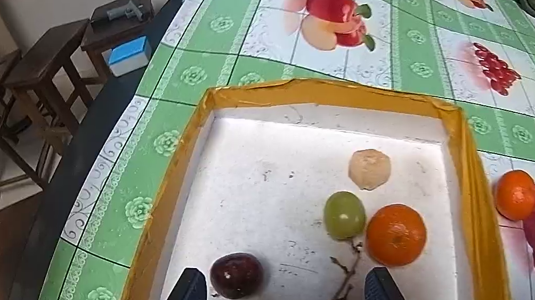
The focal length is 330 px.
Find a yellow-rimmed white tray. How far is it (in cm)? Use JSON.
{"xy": [189, 160], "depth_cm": 21.0}
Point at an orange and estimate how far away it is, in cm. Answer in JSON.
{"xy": [396, 234], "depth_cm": 17.0}
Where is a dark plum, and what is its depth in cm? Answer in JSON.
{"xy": [236, 275], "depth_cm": 16.4}
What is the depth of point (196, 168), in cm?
22.4
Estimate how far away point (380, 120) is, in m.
0.227
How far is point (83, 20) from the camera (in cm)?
98.3
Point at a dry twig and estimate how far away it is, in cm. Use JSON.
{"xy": [344, 288], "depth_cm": 18.4}
